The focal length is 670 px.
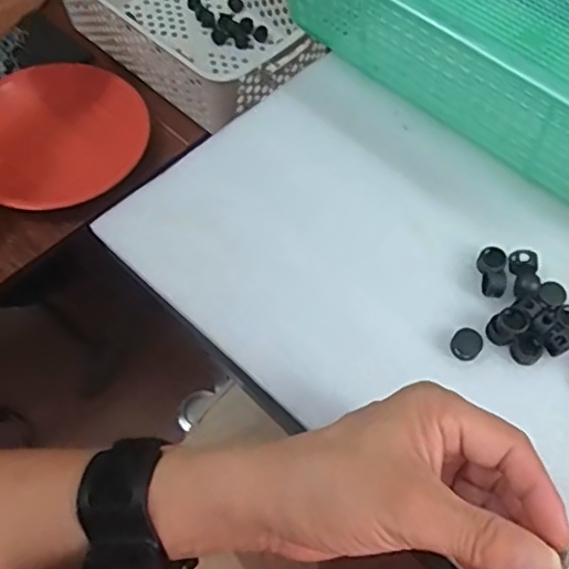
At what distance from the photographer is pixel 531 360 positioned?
1.242 ft

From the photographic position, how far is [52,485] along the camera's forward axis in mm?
319

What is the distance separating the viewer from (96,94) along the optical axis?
78.4cm

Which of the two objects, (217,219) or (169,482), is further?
(217,219)

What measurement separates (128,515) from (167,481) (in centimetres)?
2.7

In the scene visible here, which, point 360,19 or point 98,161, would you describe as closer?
point 360,19

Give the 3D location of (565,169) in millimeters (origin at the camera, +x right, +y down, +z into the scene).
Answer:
(173, -71, 405)

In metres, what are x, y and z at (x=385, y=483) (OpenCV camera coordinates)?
(0.041, 0.080, 0.269)

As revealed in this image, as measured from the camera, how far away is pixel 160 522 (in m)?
0.299

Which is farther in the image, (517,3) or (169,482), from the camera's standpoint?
(517,3)

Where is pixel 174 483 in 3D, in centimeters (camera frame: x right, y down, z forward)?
(-4.8, 8.7, 29.9)

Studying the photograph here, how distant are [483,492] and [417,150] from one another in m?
0.244

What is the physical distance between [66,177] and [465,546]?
694 millimetres

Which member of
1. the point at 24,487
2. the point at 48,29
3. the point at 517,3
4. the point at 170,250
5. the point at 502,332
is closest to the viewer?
the point at 24,487

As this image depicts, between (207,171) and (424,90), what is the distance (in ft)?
0.524

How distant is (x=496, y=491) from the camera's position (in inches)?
12.05

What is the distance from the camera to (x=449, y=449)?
0.941ft

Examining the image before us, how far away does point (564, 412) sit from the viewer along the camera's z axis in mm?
368

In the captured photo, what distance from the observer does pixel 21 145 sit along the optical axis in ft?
2.621

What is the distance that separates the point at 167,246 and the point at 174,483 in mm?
170

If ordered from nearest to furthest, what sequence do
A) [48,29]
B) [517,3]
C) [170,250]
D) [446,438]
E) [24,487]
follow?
[446,438]
[24,487]
[170,250]
[517,3]
[48,29]

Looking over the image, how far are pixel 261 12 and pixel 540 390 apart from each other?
0.645 m

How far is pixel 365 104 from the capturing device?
474mm
